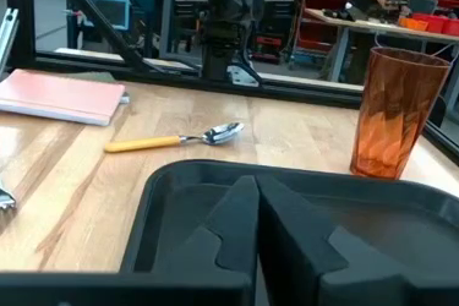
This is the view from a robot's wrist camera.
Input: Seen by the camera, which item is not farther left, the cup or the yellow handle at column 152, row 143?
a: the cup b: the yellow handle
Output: a: the cup
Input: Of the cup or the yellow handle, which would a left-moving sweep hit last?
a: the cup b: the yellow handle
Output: b: the yellow handle
